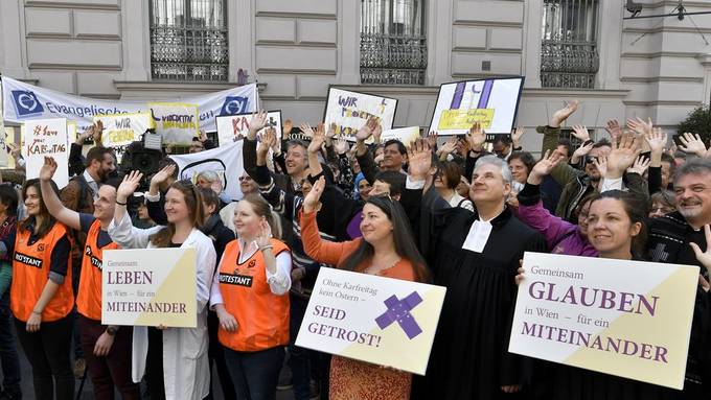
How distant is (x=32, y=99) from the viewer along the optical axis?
9281mm

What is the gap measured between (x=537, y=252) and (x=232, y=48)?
9539mm

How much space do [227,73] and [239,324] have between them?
8.85 m

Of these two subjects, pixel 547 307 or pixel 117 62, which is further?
pixel 117 62

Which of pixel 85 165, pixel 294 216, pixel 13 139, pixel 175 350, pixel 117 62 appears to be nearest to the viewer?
pixel 175 350

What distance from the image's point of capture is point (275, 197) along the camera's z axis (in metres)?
4.32

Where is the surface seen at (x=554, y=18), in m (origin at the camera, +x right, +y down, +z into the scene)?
(4.43, -4.05, 12.72)

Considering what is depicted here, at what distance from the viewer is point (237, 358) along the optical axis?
11.5ft

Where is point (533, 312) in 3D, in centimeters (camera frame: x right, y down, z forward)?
(83, 52, 265)

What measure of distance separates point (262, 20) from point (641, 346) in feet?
33.6

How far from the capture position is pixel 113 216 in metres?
3.86

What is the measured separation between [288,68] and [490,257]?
918 centimetres

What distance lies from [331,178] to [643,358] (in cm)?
319

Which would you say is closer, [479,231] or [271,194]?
[479,231]

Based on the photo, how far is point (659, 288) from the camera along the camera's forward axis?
7.72 ft

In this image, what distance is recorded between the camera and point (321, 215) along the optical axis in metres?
4.01

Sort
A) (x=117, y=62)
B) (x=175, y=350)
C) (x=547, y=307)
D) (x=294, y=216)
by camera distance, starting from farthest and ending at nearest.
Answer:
1. (x=117, y=62)
2. (x=294, y=216)
3. (x=175, y=350)
4. (x=547, y=307)

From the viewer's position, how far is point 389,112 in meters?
9.30

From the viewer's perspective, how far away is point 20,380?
4629 mm

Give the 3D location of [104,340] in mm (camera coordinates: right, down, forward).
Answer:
(-1623, 911, 3688)

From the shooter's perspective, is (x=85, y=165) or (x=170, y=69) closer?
(x=85, y=165)

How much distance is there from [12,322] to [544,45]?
1145 cm

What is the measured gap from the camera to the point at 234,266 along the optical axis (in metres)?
3.48
